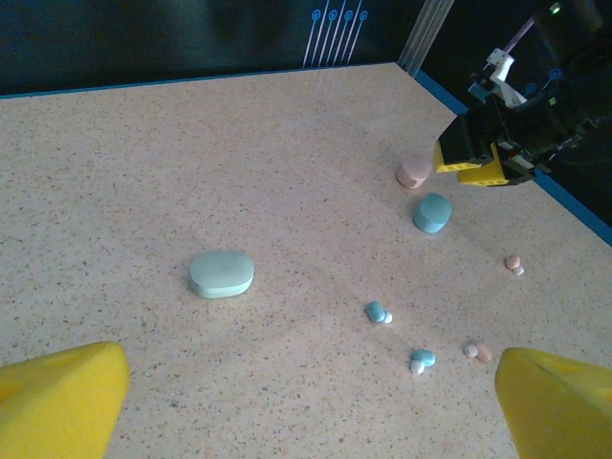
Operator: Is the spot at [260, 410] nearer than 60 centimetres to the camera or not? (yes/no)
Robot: yes
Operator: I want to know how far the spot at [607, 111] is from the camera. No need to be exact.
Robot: around 33 centimetres
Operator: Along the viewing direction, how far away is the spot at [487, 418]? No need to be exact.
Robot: around 35 centimetres
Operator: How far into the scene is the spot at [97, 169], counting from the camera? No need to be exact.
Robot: around 41 centimetres
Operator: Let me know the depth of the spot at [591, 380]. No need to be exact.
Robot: around 7 centimetres
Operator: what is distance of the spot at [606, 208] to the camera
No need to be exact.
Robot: around 62 centimetres
